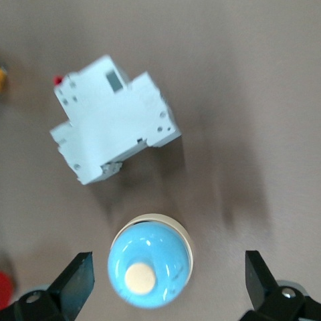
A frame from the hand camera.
Would the gripper have to move left or right to meet the blue bell seen at column 148, row 269? Left.
i need the depth for the blue bell seen at column 148, row 269 Around 7 in.
